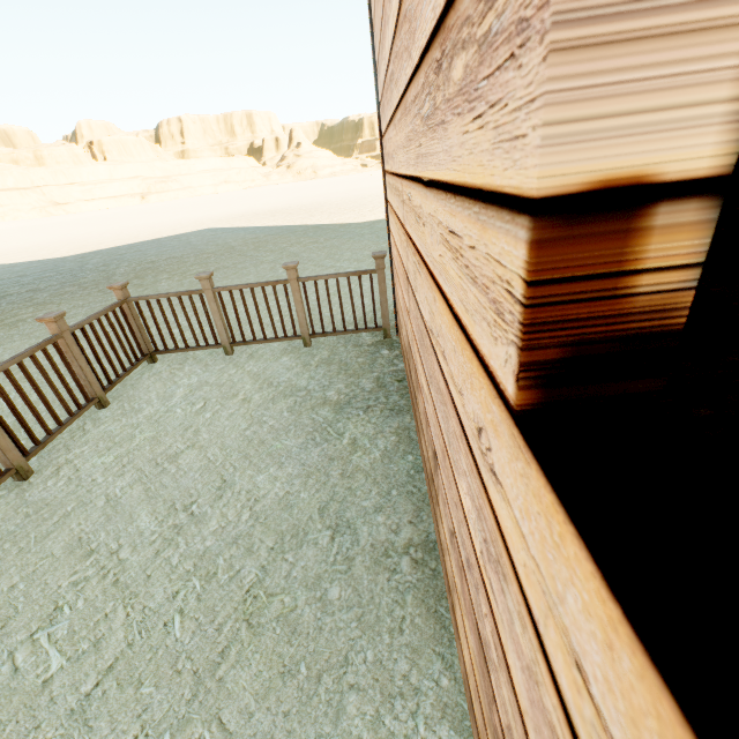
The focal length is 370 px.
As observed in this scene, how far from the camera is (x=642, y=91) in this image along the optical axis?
0.35 meters

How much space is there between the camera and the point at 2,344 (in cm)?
609

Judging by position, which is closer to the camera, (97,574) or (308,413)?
(97,574)

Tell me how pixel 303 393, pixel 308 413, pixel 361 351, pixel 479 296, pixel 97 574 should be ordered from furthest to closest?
1. pixel 361 351
2. pixel 303 393
3. pixel 308 413
4. pixel 97 574
5. pixel 479 296

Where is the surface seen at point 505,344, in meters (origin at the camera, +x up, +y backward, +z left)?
(0.04, -0.54, -0.20)

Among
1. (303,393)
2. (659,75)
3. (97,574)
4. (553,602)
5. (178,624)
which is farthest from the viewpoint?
(303,393)

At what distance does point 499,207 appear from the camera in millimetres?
505

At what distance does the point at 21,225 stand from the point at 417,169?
6926 cm

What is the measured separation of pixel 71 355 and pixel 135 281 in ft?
23.0

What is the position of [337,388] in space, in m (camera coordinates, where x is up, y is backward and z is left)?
(-0.19, -3.65, 0.31)

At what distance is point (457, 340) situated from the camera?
35.0 inches

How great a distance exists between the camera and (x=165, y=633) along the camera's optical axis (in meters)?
1.81

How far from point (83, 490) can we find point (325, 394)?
6.60ft

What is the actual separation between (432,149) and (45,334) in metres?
7.83

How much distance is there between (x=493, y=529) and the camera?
2.38 feet

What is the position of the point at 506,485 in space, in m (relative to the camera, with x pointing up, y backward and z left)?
(-0.19, -0.61, -0.23)

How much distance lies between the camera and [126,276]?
1012cm

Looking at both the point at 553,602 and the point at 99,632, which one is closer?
the point at 553,602

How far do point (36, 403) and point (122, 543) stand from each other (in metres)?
2.90

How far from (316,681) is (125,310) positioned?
435 centimetres

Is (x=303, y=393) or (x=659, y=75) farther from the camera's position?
(x=303, y=393)

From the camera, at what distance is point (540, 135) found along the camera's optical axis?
365 mm

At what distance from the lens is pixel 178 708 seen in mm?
1541
